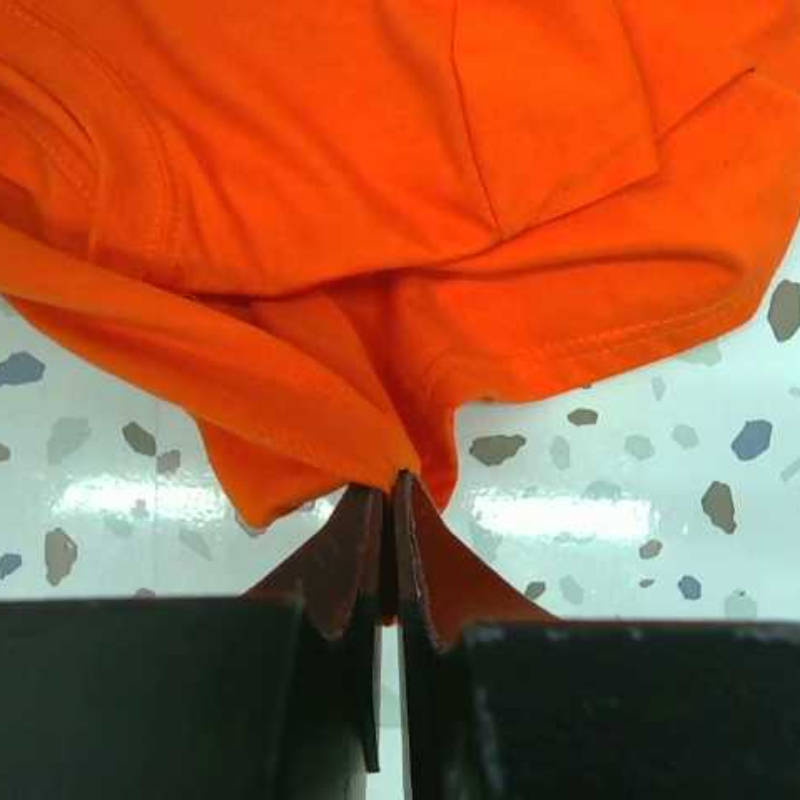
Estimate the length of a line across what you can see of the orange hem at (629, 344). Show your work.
Real size ≈ 11.4 cm
Endpoints: (426, 397), (754, 313)
Apparent size = √((754 − 426)² + (397 − 313)²) = 339 px
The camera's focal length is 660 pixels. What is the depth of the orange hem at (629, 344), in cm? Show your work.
Distance from the camera = focal length × real size / apparent size = 660 × 11.4 / 339 = 22.2 cm
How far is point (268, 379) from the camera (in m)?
0.19
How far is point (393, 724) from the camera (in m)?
0.24
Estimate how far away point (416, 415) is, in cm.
21.7
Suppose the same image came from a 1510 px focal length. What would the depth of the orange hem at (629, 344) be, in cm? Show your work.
Distance from the camera = focal length × real size / apparent size = 1510 × 11.4 / 339 = 50.8 cm
